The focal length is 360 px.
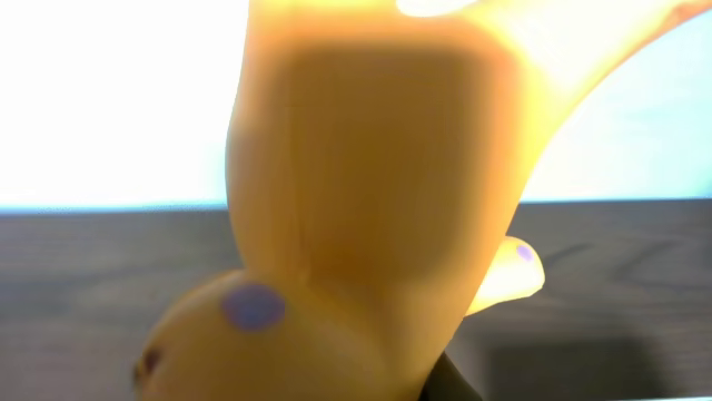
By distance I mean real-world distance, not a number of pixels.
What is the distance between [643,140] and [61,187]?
62.4 cm

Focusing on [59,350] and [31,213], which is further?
[31,213]

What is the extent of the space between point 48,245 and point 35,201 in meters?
0.049

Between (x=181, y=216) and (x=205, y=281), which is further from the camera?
(x=181, y=216)

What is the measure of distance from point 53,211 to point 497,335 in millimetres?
482

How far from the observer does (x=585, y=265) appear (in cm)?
43.1

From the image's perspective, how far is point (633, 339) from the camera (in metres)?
0.379

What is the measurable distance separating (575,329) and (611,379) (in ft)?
0.169

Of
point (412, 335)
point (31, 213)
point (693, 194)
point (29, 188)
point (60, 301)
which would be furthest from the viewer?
point (693, 194)

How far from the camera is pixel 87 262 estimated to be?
0.355 m

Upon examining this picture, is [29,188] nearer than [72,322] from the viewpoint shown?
No

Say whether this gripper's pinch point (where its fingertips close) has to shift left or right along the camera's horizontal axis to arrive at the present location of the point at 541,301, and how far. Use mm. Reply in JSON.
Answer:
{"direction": "right", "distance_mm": 199}

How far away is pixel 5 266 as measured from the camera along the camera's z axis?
13.53 inches

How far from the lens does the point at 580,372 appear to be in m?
0.349

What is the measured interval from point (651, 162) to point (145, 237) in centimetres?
58.9

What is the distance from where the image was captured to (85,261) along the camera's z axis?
0.356 m

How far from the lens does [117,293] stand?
341 mm

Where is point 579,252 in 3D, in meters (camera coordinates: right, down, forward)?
(0.270, 0.062, 0.442)

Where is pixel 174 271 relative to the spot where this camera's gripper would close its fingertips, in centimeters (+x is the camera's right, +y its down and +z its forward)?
(-18.5, 3.6, 26.5)

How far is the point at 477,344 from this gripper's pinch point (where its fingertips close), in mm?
303

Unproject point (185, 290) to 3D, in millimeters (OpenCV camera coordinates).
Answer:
(-170, 86, 351)

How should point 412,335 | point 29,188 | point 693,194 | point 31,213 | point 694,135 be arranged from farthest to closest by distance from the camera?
point 693,194 → point 694,135 → point 31,213 → point 29,188 → point 412,335

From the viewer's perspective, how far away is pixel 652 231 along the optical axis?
1.568ft

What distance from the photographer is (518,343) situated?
0.359 meters

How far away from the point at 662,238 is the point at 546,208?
0.154 m

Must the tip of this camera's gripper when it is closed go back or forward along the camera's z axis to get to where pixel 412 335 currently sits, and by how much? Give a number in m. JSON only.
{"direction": "back", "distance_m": 0.019}

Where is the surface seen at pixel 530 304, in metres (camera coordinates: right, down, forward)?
(0.184, 0.111, 0.387)
